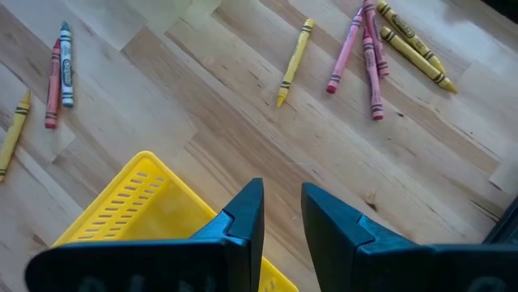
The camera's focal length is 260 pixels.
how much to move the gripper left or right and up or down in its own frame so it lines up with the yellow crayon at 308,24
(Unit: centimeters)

3.3 to the right and 7.7 up

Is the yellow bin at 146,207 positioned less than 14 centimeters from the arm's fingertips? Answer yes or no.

No

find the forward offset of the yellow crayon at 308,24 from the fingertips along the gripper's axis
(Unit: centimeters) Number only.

18.9

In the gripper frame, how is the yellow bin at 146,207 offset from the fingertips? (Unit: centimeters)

11.8 to the left, 8.1 down and 10.9 forward

